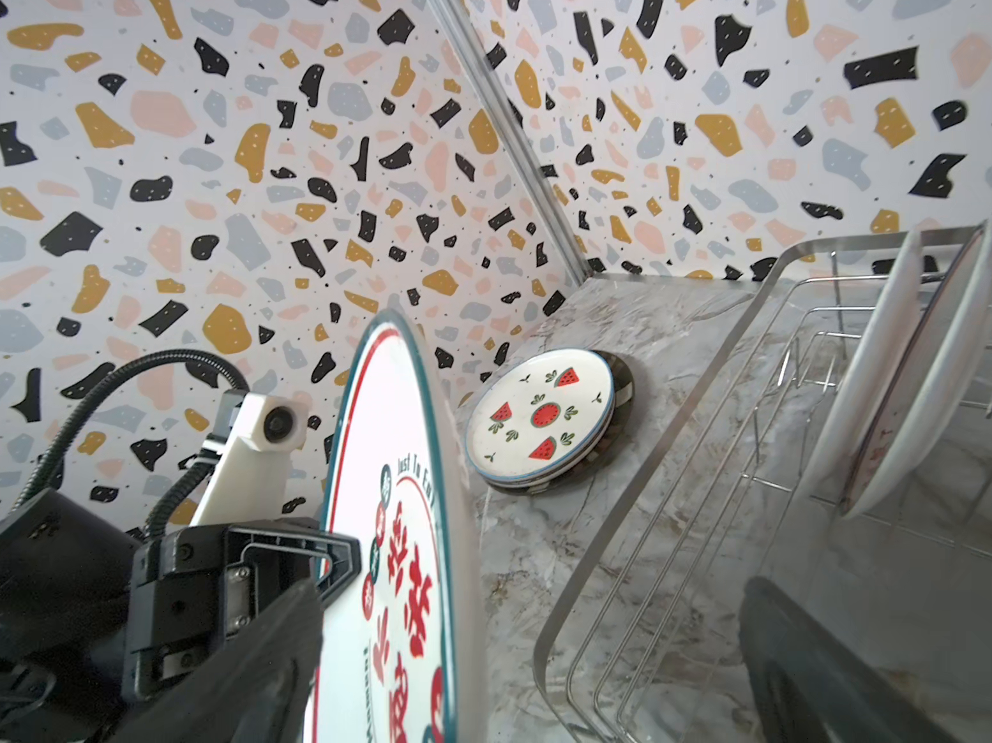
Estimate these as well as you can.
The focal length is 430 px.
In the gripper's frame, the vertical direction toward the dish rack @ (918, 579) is down.
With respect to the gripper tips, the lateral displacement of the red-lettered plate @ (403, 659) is 4.6 cm left.
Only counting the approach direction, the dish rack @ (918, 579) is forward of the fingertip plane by 12.5 cm.
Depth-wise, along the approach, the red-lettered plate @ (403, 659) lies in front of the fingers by 2.7 cm.
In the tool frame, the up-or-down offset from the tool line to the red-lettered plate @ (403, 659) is 6.7 cm down.
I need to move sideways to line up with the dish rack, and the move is 24.4 cm right.
